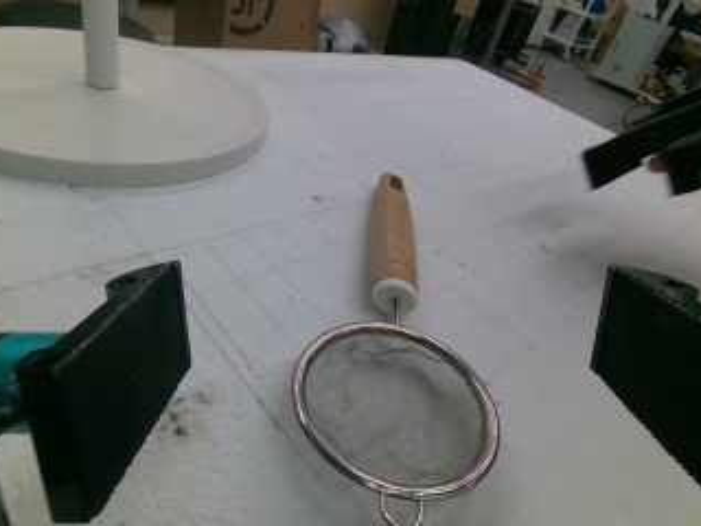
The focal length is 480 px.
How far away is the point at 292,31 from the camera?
1.909m

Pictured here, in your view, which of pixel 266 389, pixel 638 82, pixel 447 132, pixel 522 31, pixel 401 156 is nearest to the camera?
pixel 266 389

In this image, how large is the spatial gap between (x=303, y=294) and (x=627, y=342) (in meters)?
0.146

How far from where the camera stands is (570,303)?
262 millimetres

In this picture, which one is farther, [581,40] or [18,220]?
[581,40]

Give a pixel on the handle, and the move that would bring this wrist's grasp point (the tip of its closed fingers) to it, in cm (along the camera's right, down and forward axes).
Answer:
(395, 235), offset (1.4, -2.1, 11.8)

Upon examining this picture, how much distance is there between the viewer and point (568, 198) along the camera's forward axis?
38.9 cm

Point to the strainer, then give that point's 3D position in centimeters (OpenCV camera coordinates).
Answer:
(395, 413), at (1.6, 5.4, 17.3)

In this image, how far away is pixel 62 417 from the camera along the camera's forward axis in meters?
0.057

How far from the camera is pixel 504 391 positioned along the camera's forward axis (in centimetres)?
19.7

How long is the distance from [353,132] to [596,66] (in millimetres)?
5199

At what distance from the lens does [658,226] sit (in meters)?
0.390

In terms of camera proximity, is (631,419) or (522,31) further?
(522,31)

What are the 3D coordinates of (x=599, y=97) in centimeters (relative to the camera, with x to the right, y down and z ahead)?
(208.2, -138.6, 398.6)

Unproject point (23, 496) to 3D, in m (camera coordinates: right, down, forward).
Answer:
(-0.080, 0.057, 0.115)

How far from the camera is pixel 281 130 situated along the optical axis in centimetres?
34.1

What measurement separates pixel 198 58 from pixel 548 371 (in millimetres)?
379

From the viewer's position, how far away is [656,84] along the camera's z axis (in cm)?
444.8
